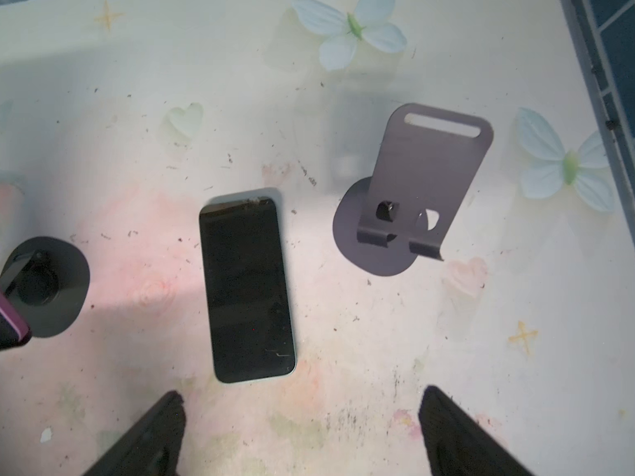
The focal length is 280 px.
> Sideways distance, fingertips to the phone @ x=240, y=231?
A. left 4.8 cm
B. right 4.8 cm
A
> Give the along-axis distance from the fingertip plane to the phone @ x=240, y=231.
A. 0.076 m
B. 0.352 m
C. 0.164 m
C
